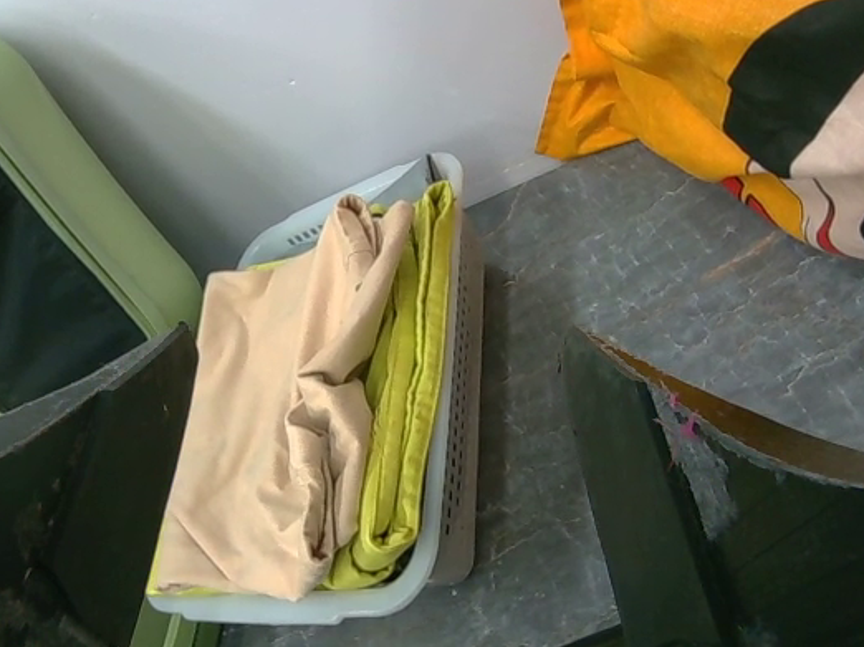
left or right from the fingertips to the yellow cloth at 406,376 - Right
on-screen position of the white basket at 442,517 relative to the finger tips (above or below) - Below
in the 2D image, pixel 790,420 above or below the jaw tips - Below
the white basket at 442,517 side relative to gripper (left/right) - Right
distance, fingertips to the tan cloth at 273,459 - 11.6 inches
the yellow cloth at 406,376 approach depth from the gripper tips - 4.7 inches
